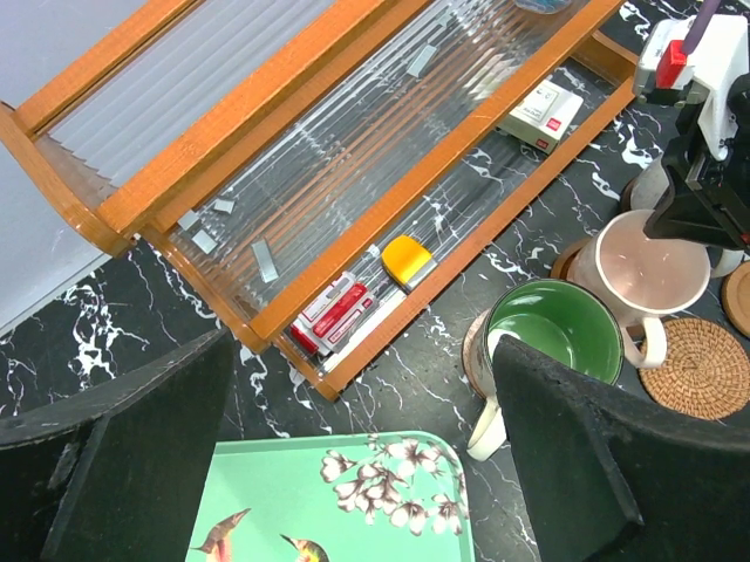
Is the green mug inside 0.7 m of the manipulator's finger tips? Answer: yes
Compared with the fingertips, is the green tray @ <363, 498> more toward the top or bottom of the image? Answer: bottom
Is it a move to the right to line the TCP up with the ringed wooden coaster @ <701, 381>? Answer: yes
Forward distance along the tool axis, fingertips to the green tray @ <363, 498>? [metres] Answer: around 0.043 m
